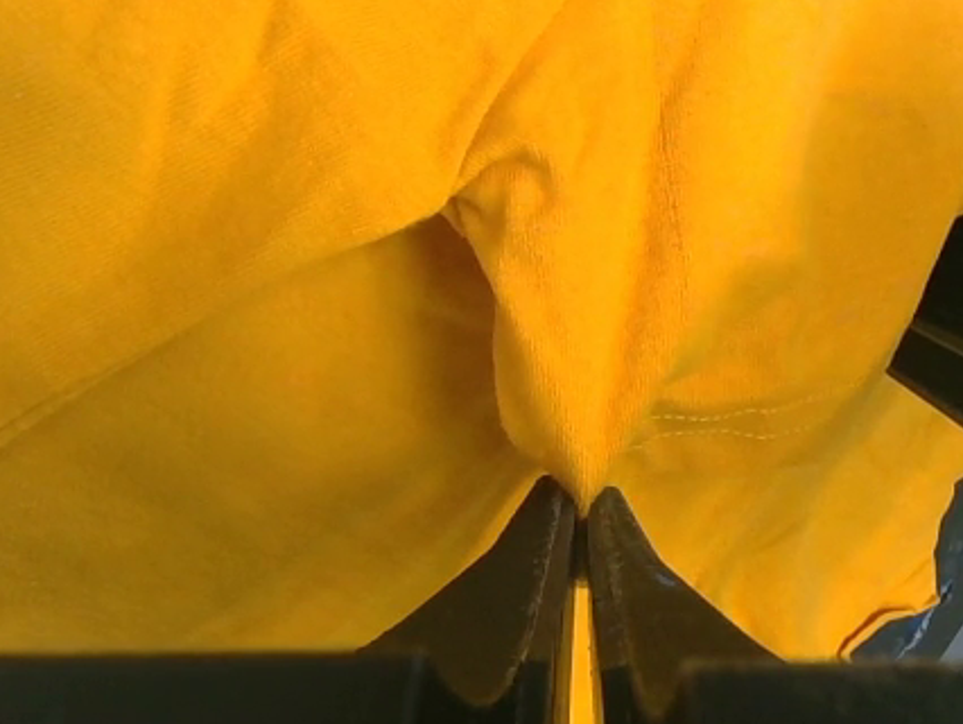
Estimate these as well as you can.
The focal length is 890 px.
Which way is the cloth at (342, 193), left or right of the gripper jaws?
That's left.
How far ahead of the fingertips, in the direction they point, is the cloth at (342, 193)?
1.1 centimetres ahead.
